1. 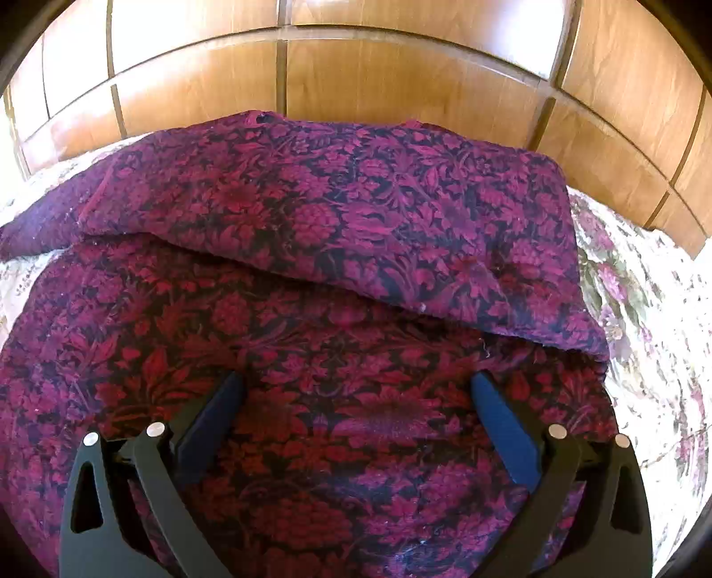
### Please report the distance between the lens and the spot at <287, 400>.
about 9.7 centimetres

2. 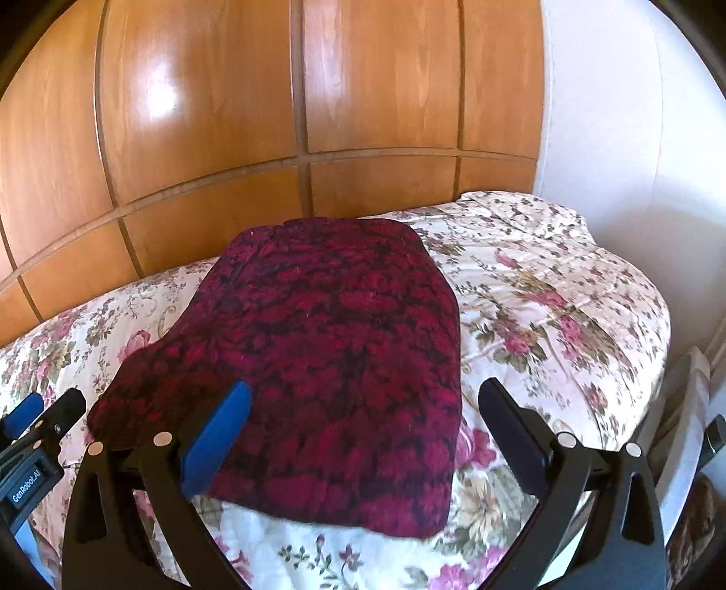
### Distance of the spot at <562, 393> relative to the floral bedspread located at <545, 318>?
about 12.1 centimetres

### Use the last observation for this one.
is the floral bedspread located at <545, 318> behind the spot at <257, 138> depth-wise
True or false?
false

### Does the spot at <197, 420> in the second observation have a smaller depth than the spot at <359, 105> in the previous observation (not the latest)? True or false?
true

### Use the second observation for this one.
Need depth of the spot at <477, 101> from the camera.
about 51.8 centimetres

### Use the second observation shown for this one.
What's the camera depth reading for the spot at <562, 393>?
about 21.9 centimetres

